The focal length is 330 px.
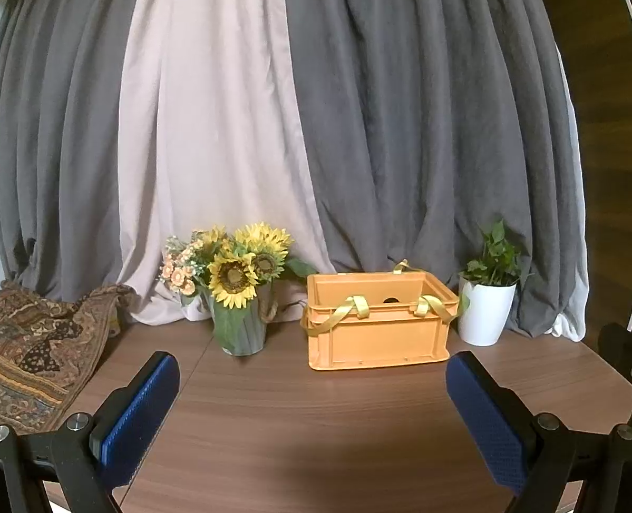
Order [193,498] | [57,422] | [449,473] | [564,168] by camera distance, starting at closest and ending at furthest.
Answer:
1. [193,498]
2. [449,473]
3. [57,422]
4. [564,168]

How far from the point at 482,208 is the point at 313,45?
0.558 metres

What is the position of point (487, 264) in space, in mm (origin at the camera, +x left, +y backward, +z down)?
(-384, -651, 17)

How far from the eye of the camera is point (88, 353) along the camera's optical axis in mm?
568

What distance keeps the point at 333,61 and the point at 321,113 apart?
0.418 feet

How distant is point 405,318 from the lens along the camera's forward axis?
0.573 meters

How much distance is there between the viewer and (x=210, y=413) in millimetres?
476

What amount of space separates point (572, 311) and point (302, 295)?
718 mm

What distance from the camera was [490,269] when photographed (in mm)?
659

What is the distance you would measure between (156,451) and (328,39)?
0.859m

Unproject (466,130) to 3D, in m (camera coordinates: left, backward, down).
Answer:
(-0.370, -0.689, -0.310)

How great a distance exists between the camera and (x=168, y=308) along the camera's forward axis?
0.809 m

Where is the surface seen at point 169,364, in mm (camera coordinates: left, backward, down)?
(49, -95, 36)

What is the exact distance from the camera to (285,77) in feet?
2.281

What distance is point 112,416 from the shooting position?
0.065 meters

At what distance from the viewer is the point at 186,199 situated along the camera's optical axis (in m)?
0.690

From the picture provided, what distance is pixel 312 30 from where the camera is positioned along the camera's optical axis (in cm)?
62.5

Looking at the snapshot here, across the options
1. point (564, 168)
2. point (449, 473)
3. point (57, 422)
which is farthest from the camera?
point (564, 168)

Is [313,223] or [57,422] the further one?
[313,223]

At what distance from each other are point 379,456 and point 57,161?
999mm

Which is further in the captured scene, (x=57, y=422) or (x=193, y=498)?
(x=57, y=422)

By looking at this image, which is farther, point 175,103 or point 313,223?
point 313,223

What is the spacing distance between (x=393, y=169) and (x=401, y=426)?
1.754ft
